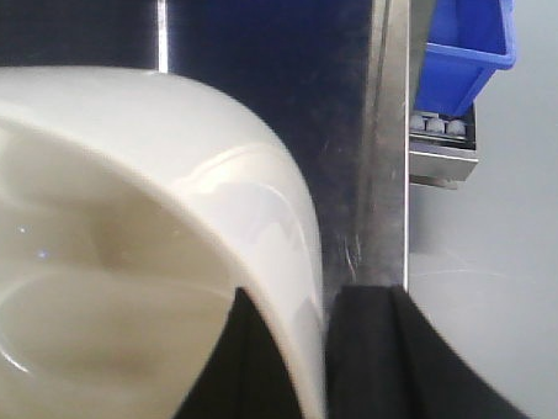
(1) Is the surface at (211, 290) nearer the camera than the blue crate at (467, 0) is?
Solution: Yep
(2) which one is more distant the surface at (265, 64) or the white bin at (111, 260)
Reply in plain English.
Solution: Comparing the white bin at (111, 260) and the surface at (265, 64), the more distant object is the surface at (265, 64).
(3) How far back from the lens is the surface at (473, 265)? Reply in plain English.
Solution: The z-distance from the camera to the surface at (473, 265) is 116.9 cm.
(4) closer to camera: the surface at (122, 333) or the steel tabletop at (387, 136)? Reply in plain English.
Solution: Comparing how far the surface at (122, 333) and the steel tabletop at (387, 136) are from the camera, the nearer is the surface at (122, 333).
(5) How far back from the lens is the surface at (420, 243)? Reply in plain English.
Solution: The z-distance from the camera to the surface at (420, 243) is 119.5 cm.
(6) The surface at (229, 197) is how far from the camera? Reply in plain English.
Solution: From the viewpoint of this photo, the surface at (229, 197) is 9.6 cm away.
